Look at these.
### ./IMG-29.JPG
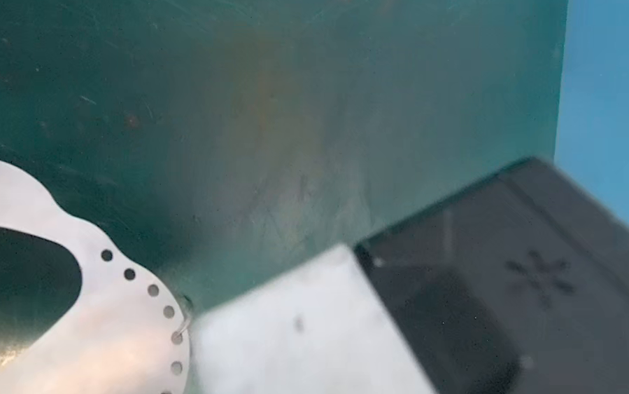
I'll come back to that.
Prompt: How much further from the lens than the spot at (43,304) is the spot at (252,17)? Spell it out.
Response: Four centimetres

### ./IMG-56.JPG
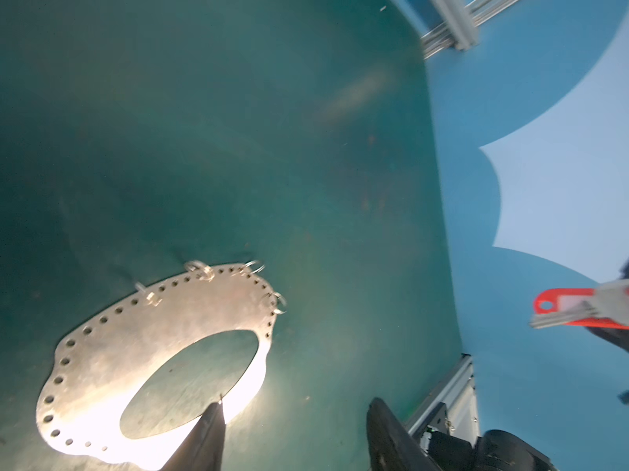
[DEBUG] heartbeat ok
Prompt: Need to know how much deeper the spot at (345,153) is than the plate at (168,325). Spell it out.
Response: Nineteen centimetres

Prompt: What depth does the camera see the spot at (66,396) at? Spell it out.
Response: Thirteen centimetres

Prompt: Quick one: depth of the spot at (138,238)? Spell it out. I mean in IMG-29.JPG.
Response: Nineteen centimetres

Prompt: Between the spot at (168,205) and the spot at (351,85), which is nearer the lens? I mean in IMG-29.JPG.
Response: The spot at (168,205)

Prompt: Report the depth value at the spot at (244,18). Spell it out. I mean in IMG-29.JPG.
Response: Twenty-one centimetres

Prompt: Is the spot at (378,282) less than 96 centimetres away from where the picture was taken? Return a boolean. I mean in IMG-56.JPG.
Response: True

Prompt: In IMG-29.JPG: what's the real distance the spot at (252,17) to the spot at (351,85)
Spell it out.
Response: Eight centimetres

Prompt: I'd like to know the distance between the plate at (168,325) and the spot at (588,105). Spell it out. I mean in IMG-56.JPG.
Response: Seventy-four centimetres

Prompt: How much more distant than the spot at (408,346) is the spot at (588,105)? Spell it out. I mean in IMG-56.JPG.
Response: Ten centimetres

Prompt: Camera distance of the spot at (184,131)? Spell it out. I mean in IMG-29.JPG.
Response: Twenty centimetres

